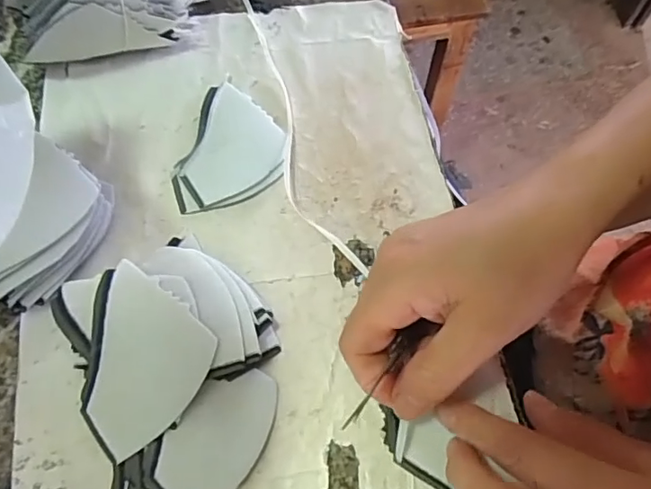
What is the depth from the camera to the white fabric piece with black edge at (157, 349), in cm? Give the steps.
Edges: (123, 259), (123, 461)
True size across the line of sight ≈ 10.1 cm
Size in the image = 461 - 259 = 202 px
Focal length ≈ 540 px
Distance = focal length × true size / size in the image = 540 × 10.1 / 202 = 27.0 cm
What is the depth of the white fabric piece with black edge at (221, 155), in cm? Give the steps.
Edges: (226, 81), (226, 207)
True size across the line of sight ≈ 8.1 cm
Size in the image = 207 - 81 = 126 px
Distance = focal length × true size / size in the image = 540 × 8.1 / 126 = 34.7 cm
